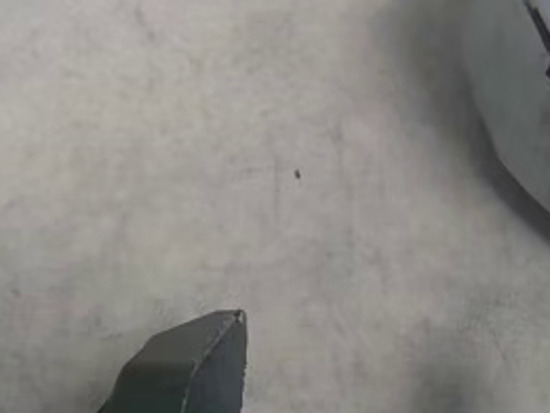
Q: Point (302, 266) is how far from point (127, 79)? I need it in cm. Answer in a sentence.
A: That's roughly 4.9 centimetres.
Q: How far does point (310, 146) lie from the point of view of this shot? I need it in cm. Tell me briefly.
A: Looks like 14.5 centimetres.
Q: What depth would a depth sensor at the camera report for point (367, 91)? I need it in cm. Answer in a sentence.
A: I'd say 15.4 centimetres.
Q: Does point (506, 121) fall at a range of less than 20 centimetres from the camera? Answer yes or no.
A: yes
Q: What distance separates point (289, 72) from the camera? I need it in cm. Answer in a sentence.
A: Point (289, 72) sits about 15.6 centimetres away.
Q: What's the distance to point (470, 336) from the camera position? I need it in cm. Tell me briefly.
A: 12.4 centimetres or so.
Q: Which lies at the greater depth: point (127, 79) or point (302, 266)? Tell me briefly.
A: Point (127, 79).
